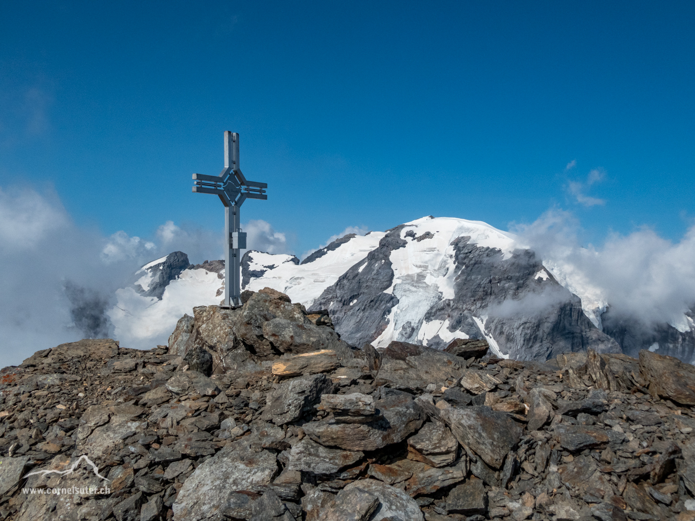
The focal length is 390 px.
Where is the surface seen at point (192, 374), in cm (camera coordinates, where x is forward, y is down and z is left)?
(1104, 321, 436)

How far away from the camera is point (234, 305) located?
47.3 feet

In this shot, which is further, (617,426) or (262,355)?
(262,355)

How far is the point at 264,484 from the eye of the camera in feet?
23.1

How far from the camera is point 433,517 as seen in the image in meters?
6.43

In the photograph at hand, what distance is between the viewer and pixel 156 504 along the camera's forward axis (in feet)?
22.8

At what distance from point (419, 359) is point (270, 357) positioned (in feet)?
15.3

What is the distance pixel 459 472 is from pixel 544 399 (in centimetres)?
294

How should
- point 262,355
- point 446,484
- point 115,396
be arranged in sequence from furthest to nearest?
point 262,355
point 115,396
point 446,484

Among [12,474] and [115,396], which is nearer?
[12,474]

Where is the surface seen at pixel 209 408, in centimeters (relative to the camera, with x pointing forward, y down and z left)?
(922, 348, 324)

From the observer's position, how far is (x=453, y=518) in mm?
6402

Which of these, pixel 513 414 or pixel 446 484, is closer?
pixel 446 484

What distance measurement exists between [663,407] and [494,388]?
10.9 ft

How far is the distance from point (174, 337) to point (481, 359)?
34.2 feet

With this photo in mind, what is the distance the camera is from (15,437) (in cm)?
892

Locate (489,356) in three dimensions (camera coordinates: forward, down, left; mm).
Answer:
(12703, 3120, -4620)

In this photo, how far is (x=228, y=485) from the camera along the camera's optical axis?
706cm

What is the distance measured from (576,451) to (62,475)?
9989 millimetres

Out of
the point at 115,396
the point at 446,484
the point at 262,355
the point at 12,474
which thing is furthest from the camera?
the point at 262,355

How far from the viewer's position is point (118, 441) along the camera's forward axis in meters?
8.38

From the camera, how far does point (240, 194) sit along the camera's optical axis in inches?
613

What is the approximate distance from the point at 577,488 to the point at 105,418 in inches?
389
